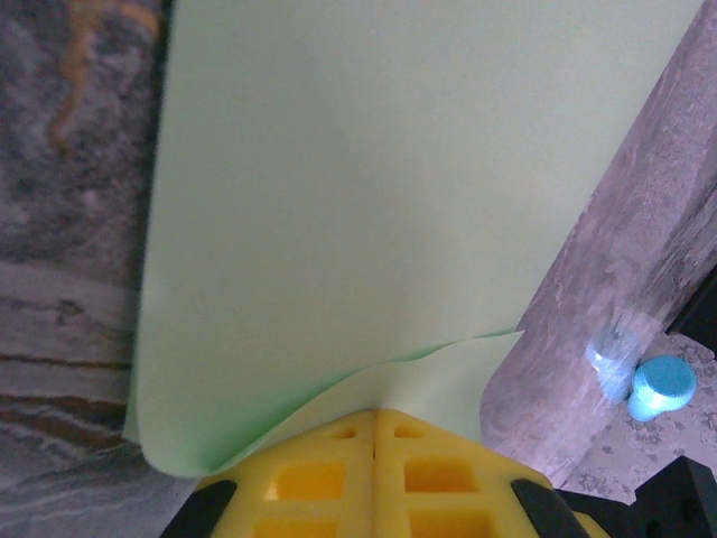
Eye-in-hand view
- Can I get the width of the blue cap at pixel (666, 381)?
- 5.9 cm
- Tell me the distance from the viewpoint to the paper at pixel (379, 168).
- 5.5 cm
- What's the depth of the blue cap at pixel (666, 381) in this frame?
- 36.4 cm
